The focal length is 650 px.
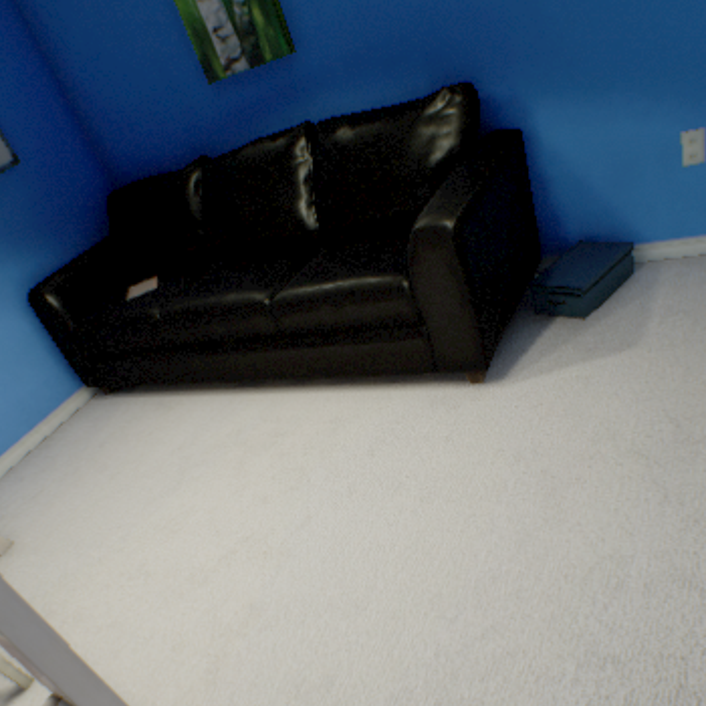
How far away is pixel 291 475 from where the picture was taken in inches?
97.9

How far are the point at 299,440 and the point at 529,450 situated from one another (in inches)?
38.7

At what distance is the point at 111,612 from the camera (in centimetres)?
212

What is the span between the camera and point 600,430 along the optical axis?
6.95 feet

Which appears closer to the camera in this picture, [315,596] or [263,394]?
[315,596]

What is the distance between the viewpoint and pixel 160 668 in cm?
182

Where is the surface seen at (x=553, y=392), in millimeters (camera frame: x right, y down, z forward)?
(743, 165, 2392)

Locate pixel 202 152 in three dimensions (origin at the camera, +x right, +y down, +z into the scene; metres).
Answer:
(-0.82, -1.04, 3.78)

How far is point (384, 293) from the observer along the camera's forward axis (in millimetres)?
2518

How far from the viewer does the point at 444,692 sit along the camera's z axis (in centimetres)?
146

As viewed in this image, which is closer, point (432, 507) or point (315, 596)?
point (315, 596)

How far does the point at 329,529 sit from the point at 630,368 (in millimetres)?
1236

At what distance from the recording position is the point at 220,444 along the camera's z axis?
113 inches

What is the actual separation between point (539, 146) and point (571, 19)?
1.52ft

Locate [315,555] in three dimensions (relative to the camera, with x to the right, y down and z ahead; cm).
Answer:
(-12, 68, 204)

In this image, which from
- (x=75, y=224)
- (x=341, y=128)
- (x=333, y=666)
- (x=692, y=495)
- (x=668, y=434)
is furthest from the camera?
(x=75, y=224)

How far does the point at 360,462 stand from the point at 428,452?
0.27 metres

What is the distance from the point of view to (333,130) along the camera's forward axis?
3045 mm

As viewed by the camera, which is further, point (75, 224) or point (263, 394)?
point (75, 224)

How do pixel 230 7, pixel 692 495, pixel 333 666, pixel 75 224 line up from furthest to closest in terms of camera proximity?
pixel 75 224 > pixel 230 7 > pixel 692 495 > pixel 333 666

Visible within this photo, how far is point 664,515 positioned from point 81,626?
1.91m

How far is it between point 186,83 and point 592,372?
2526mm

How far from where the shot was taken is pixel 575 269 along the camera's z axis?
2.86 m
